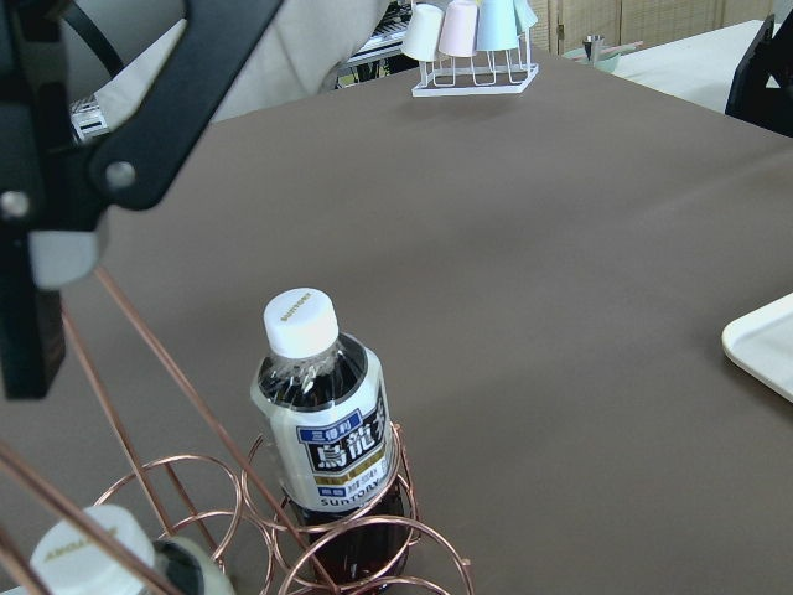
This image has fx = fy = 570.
| the cap at (301, 325) - width | 1 inch. |
